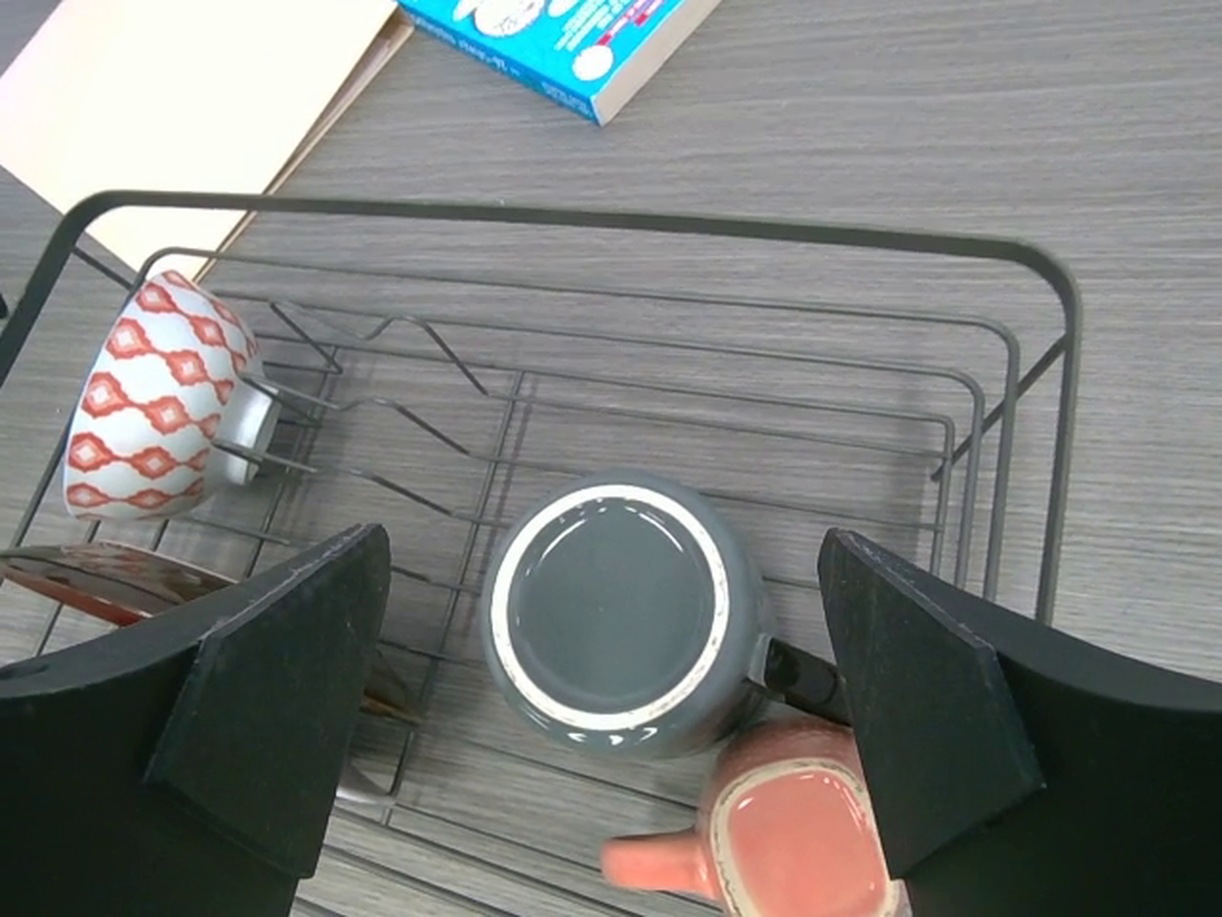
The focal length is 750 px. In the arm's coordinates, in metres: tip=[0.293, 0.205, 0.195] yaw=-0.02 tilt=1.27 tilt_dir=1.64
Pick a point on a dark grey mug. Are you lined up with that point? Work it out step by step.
Dark grey mug: at (631, 640)
Spot straight below the gripper: (669, 611)
Gap right in the picture ≈ -0.012 m
Gap up in the picture ≈ -0.008 m
Picture right, in the arm's axes = (cos(yaw), sin(yaw)) = (cos(-0.02), sin(-0.02)) = (1.000, -0.020)
Picture up, in the arm's axes = (-sin(yaw), cos(yaw)) = (0.020, 1.000)
Move = gap right × picture right + gap up × picture up = -0.012 × (1.000, -0.020) + (-0.008) × (0.020, 1.000) = (-0.012, -0.008) m
Goal = tip + move = (0.293, 0.205) + (-0.012, -0.008) = (0.281, 0.197) m
Length of the move = √((-0.012)² + (-0.008)²) = 0.014 m
Lined up (within 0.02 m)? 0.014 < 0.02, so yes
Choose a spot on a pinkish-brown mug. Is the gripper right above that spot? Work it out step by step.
Pinkish-brown mug: at (783, 841)
Spot straight below the gripper: (669, 611)
Gap right in the picture ≈ 0.027 m
Gap up in the picture ≈ -0.058 m
Picture right, in the arm's axes = (cos(yaw), sin(yaw)) = (cos(-0.02), sin(-0.02)) = (1.000, -0.020)
Picture up, in the arm's axes = (-sin(yaw), cos(yaw)) = (0.020, 1.000)
Move = gap right × picture right + gap up × picture up = 0.027 × (1.000, -0.020) + (-0.058) × (0.020, 1.000) = (0.026, -0.059) m
Goal = tip + move = (0.293, 0.205) + (0.026, -0.059) = (0.319, 0.146) m
Length of the move = √(0.026² + (-0.059)²) = 0.064 m
Lined up (within 0.02 m)? 0.064 ≥ 0.02, so no
